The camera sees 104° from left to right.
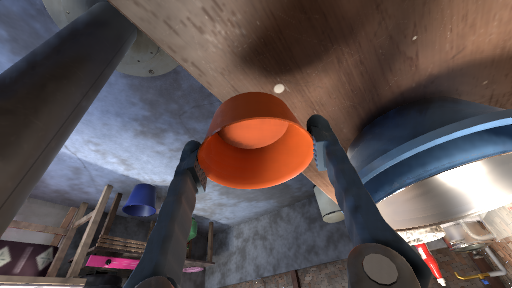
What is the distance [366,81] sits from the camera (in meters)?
0.27

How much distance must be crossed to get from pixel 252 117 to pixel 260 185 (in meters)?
0.09

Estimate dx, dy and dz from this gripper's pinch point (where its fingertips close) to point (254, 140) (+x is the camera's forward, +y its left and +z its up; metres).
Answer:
(0.026, 0.001, 0.004)

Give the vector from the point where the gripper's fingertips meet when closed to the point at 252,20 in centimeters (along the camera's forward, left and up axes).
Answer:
(2.5, 0.3, 12.5)

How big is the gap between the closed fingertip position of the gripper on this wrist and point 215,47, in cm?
12.2

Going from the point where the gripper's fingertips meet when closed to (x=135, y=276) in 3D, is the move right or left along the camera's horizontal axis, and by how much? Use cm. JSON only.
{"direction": "left", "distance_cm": 4.7}

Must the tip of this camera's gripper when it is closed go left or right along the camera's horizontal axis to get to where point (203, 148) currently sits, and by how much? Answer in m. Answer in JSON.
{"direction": "left", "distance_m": 0.038}

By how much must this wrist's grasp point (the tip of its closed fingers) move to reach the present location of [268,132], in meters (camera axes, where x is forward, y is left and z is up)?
(0.019, -0.012, 0.012)

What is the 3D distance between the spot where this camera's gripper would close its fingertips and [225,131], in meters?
0.03

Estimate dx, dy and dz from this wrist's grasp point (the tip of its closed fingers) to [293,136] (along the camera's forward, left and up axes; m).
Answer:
(0.007, -0.034, 0.008)

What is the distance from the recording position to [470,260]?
149.3cm

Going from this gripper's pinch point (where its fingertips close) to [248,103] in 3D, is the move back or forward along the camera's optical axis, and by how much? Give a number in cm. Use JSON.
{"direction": "back", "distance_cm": 3.4}

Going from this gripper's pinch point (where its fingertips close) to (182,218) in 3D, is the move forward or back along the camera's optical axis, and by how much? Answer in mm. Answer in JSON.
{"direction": "back", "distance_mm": 65}

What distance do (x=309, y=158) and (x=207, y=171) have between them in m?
0.09

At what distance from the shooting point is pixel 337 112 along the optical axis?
1.020ft

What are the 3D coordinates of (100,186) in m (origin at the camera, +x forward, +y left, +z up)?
(1.798, 1.391, -0.380)

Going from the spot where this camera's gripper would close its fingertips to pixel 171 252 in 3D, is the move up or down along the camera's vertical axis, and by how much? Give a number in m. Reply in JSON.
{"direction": "down", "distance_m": 0.049}

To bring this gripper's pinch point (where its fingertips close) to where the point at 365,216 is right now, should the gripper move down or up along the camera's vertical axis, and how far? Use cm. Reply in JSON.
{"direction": "down", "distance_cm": 2.8}

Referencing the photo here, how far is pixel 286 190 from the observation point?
7.331ft

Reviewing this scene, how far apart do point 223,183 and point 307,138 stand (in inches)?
3.34
